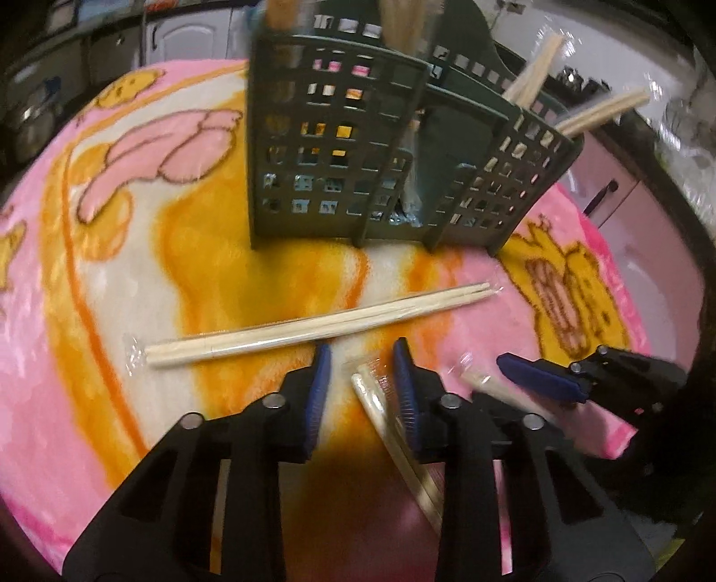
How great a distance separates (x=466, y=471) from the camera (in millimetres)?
50

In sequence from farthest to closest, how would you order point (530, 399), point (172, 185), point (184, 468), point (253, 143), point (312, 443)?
point (172, 185) → point (530, 399) → point (253, 143) → point (312, 443) → point (184, 468)

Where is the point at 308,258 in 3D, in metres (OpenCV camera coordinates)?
(-0.026, -0.014, 0.145)

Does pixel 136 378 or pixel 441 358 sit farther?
pixel 441 358

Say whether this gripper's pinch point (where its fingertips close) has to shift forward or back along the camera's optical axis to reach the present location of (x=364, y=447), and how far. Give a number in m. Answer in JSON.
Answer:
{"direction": "back", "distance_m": 0.029}

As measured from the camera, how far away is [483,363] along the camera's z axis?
13.7 cm

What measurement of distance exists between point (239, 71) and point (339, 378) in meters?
0.468

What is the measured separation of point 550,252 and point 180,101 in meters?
0.448

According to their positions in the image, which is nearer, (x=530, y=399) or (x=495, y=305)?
(x=530, y=399)

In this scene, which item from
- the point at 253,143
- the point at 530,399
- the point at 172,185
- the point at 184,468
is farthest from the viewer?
the point at 172,185

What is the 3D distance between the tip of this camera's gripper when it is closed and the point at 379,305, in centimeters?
2.8

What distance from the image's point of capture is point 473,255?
0.185 meters

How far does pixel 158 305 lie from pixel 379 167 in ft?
0.410

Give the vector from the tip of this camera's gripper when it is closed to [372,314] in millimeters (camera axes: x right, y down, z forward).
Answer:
(7, -21, 4)

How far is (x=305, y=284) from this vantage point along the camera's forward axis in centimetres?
13.6

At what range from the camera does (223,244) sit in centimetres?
13.7

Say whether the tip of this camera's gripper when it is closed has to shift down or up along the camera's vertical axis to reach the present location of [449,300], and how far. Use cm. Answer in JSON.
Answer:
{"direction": "up", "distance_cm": 2.6}

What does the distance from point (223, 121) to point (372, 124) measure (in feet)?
0.650

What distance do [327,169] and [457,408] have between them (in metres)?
0.106

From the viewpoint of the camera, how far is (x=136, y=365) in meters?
0.090

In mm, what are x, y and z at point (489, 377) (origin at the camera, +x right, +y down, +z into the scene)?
(72, 51, 133)

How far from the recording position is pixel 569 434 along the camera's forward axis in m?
0.122

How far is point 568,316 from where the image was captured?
0.182 meters

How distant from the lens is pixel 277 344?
0.371 ft

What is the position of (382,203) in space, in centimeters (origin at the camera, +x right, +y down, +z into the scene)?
(1.3, -4.2, 13.9)

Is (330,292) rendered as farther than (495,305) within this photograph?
No

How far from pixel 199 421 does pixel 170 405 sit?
3.8cm
